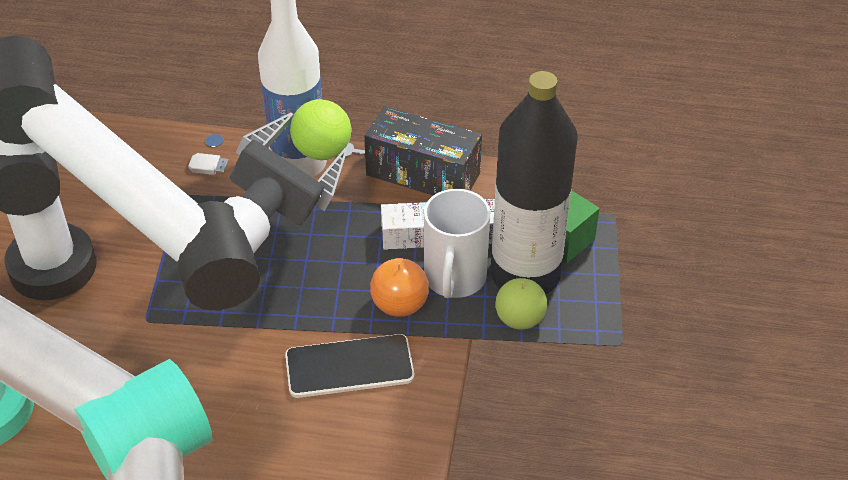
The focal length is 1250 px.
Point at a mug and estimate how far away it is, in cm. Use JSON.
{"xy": [456, 254], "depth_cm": 148.4}
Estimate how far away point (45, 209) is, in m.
1.464
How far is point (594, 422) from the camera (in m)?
2.357
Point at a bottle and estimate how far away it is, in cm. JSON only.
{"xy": [533, 187], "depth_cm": 140.1}
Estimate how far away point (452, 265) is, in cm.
149.9
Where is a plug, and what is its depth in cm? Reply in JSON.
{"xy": [208, 164], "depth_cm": 169.1}
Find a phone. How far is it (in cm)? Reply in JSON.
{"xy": [349, 365], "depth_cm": 146.2}
